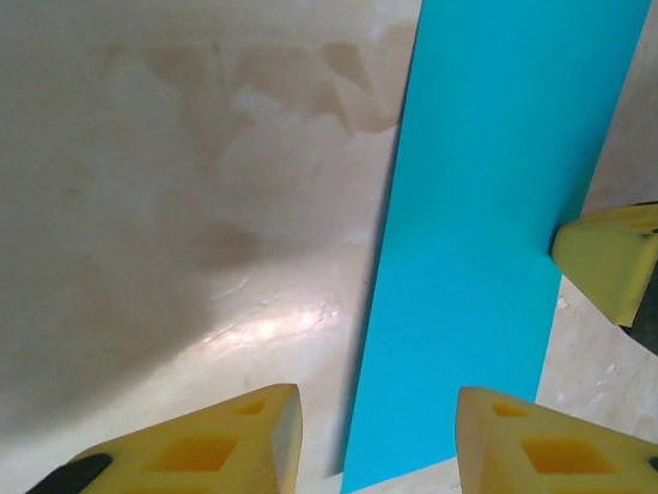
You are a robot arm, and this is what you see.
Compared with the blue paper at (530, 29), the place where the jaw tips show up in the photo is lower.
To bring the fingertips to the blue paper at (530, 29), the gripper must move 4.5 centimeters to the right, 6.6 centimeters up and 8.4 centimeters forward.
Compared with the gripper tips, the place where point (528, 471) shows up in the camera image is lower.
